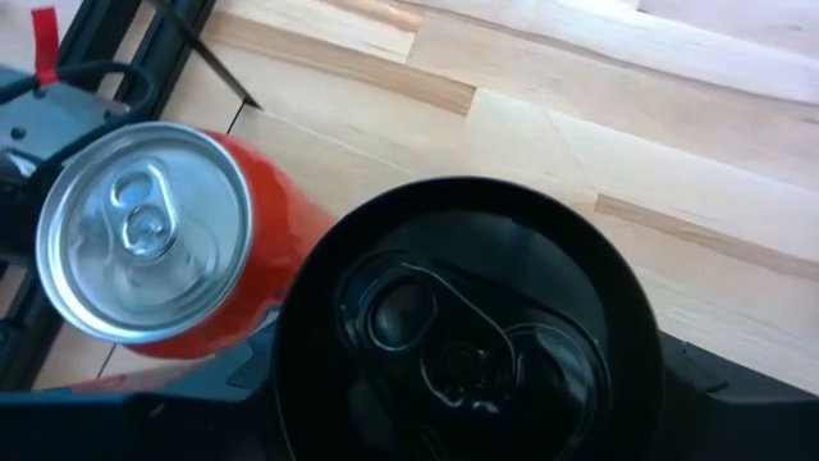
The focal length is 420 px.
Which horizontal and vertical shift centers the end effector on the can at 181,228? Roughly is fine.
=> 7 cm to the left and 2 cm up
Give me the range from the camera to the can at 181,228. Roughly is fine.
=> Approximately 10 cm
